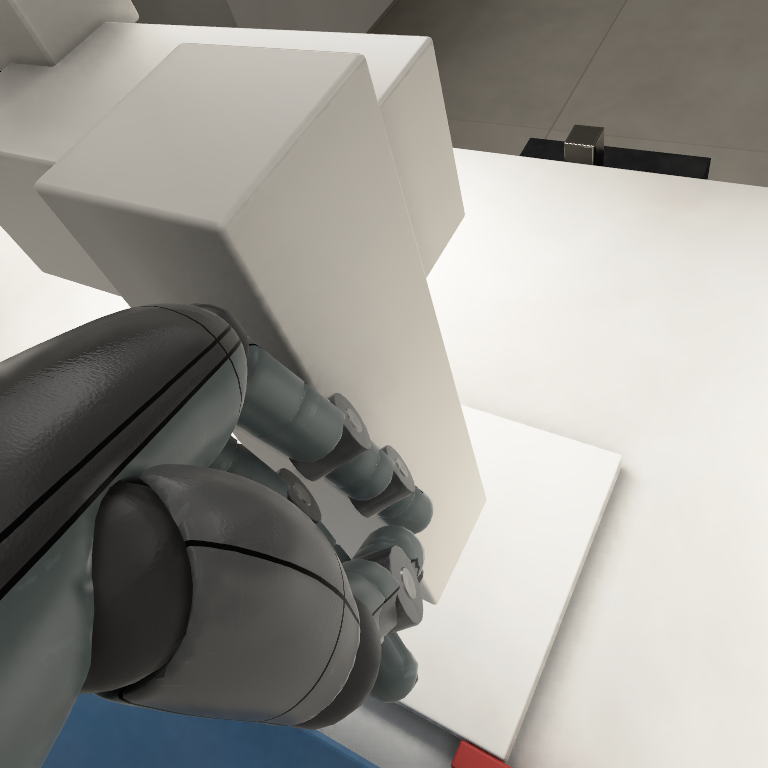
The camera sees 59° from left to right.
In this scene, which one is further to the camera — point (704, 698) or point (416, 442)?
point (704, 698)

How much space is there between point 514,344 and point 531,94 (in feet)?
6.75

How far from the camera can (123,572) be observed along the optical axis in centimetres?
8.0

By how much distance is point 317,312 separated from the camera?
196 mm

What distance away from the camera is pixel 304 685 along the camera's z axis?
0.11 meters

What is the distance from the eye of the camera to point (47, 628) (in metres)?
0.07

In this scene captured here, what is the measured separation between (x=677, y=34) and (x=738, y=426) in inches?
93.37

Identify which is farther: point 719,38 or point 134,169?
point 719,38

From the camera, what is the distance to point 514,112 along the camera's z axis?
2.37m

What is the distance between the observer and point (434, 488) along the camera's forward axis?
32.0cm

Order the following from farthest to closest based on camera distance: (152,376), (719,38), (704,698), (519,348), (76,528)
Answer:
(719,38)
(519,348)
(704,698)
(152,376)
(76,528)

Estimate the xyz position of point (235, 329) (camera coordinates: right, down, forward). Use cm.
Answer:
(-3.3, -1.2, 14.9)

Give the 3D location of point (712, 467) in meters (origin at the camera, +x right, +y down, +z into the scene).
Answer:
(0.257, 0.065, 0.531)

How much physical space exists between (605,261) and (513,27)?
7.882ft

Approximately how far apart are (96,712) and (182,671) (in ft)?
1.25

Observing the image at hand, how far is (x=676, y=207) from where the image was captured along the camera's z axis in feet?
2.28

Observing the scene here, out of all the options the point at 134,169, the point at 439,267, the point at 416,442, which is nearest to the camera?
the point at 134,169

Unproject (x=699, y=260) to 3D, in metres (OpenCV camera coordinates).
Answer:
(0.302, -0.118, 0.649)

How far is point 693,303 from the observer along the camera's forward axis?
622 millimetres

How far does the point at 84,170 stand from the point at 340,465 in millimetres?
106

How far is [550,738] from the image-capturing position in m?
0.45

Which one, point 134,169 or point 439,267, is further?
point 439,267

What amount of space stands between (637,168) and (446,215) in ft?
3.51
